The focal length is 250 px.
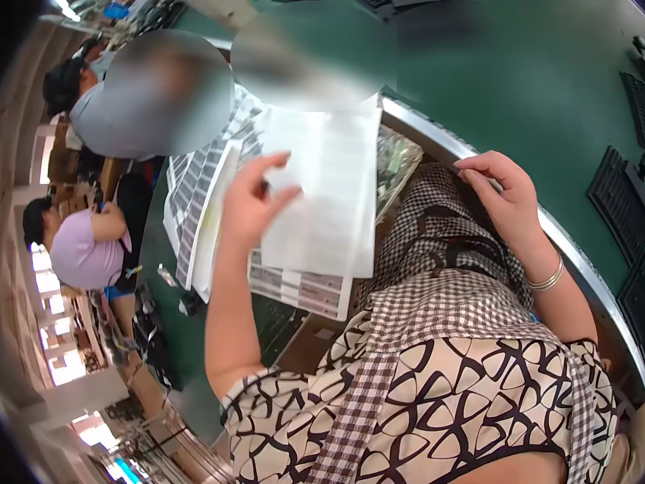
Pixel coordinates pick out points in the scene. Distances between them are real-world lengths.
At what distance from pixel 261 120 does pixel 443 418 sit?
490mm

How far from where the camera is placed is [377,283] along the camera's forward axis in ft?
1.532

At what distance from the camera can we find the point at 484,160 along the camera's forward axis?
207mm

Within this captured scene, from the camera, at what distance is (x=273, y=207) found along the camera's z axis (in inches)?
10.55

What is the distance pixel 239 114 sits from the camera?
44.0cm

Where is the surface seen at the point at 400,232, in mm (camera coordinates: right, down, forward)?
(165, -20, 504)

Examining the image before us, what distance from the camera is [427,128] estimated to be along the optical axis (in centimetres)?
32.3

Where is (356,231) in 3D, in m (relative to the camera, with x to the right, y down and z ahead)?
(0.047, -0.015, 0.342)

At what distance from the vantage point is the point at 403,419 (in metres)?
0.141

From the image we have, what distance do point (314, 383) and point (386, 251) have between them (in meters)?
0.346

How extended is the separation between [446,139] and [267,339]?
1.523 feet

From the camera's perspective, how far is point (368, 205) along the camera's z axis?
1.092 ft

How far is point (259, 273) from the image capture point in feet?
1.389

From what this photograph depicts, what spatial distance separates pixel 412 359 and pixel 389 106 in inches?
14.24

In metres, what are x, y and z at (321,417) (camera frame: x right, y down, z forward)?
(-0.004, 0.134, 0.155)

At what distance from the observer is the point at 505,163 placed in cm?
19.4
